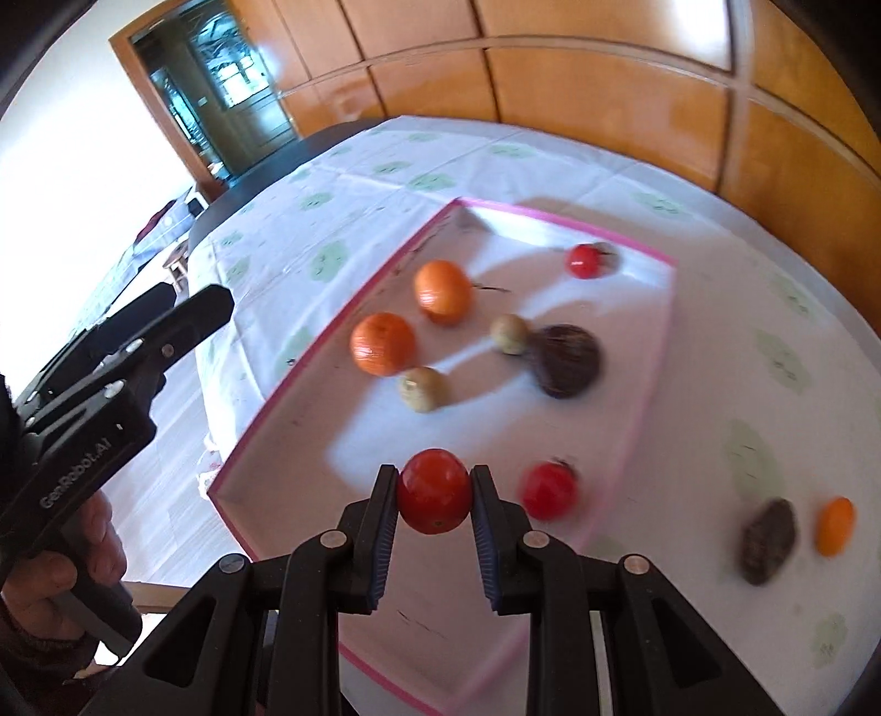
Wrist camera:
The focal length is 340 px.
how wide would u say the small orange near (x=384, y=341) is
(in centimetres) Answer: Best guess: 3.8 cm.
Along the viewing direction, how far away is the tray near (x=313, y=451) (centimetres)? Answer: Around 20.2 cm.
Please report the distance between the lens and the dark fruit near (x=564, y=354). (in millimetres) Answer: About 168 mm from the camera.
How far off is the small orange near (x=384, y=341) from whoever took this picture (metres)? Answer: The small orange near (x=384, y=341) sits about 0.188 m away.
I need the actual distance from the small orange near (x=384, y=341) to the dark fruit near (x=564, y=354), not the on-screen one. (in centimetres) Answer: It comes to 9.9 cm.
